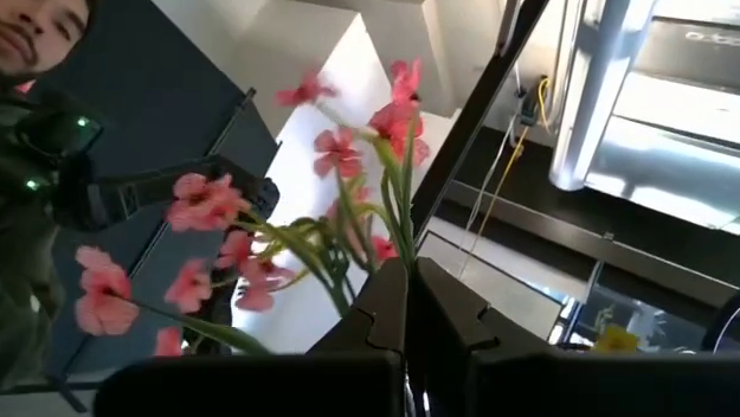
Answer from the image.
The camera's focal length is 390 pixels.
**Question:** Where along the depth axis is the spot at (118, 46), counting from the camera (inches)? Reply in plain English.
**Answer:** The range from the camera to the spot at (118, 46) is 59.1 inches.

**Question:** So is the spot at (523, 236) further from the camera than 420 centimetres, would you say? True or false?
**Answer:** false

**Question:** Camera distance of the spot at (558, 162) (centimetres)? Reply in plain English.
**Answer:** From where the picture was taken, the spot at (558, 162) is about 222.1 centimetres away.

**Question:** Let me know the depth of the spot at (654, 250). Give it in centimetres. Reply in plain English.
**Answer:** Along the camera's viewing axis, the spot at (654, 250) is 264.1 centimetres out.

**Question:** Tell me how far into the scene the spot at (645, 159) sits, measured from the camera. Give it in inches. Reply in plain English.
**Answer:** Seen from the camera, the spot at (645, 159) lies at a depth of 88.2 inches.

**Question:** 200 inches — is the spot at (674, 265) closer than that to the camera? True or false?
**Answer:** true

